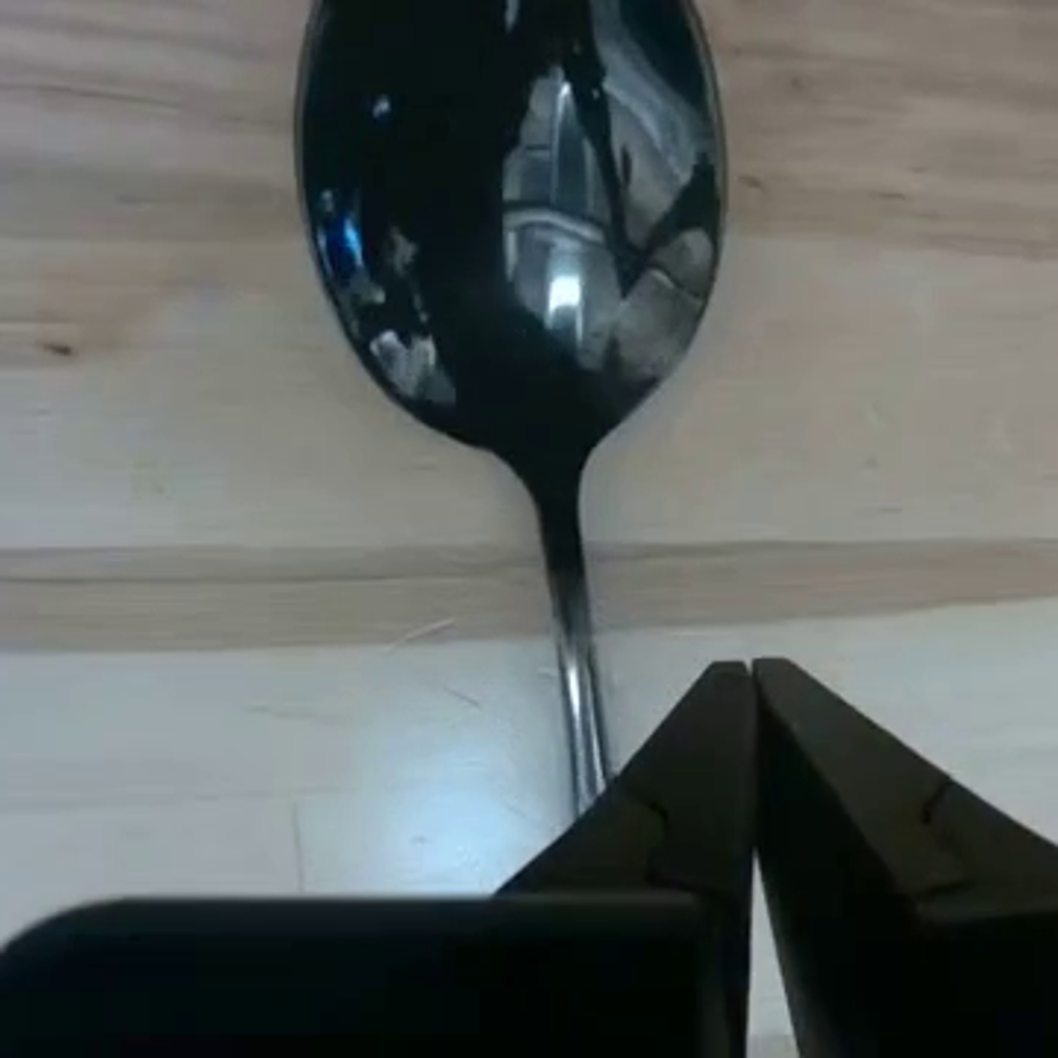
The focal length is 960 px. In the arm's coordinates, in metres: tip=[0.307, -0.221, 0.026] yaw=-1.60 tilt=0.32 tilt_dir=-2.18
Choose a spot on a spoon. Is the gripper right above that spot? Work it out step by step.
Spoon: at (515, 236)
Where the gripper would land: (672, 541)
Gap right in the picture ≈ -0.020 m
Gap up in the picture ≈ 0.048 m
Picture right, in the arm's axes = (cos(yaw), sin(yaw)) = (cos(-1.60), sin(-1.60)) = (-0.029, -1.000)
Picture up, in the arm's axes = (-sin(yaw), cos(yaw)) = (1.000, -0.029)
Move = gap right × picture right + gap up × picture up = -0.020 × (-0.029, -1.000) + 0.048 × (1.000, -0.029) = (0.049, 0.019) m
New position = tip + move = (0.307, -0.221) + (0.049, 0.019) = (0.356, -0.202) m
Length of the move = √(0.049² + 0.019²) = 0.053 m
Lined up (within 0.02 m)? 0.053 ≥ 0.02, so no
